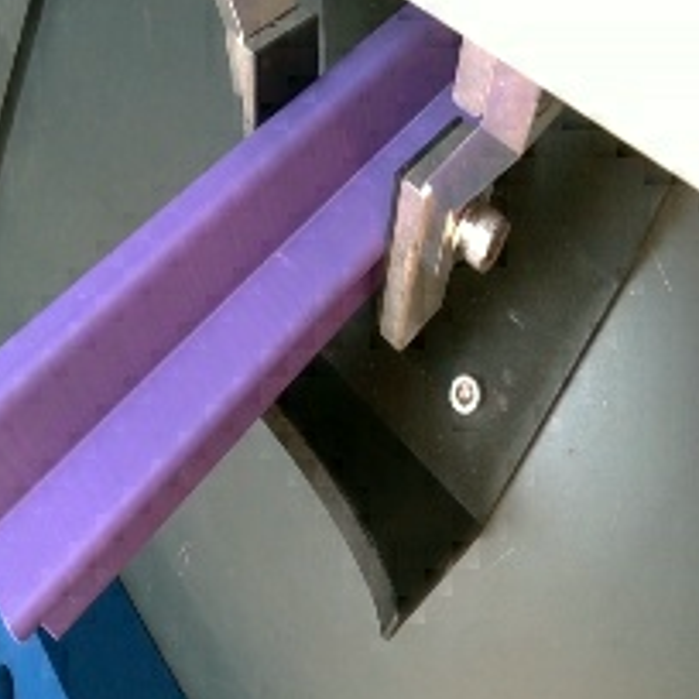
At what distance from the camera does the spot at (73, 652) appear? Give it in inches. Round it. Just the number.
9
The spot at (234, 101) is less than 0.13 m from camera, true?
nope
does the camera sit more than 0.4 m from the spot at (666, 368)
nope
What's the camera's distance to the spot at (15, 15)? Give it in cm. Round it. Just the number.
30
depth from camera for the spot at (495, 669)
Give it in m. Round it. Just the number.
0.19
